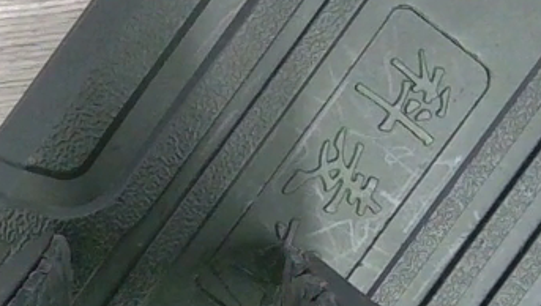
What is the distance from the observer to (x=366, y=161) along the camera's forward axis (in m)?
0.155

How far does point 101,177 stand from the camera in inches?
5.52

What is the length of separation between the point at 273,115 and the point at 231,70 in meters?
0.014

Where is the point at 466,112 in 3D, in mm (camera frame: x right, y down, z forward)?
(43, -9, 159)

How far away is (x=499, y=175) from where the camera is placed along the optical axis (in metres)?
0.161

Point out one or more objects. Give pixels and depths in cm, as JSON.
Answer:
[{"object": "ribbed lid", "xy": [409, 37], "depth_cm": 15.4}]

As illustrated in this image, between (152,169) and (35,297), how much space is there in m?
0.045

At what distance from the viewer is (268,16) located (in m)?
0.147

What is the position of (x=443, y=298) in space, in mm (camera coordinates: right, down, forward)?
(39, 33, 158)

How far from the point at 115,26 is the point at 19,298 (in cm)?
6.3

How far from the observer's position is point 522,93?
0.161m

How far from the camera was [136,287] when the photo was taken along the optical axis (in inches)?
5.67

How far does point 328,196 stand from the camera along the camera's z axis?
0.501 ft

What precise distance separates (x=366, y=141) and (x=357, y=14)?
27 mm

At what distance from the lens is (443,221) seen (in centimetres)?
15.8
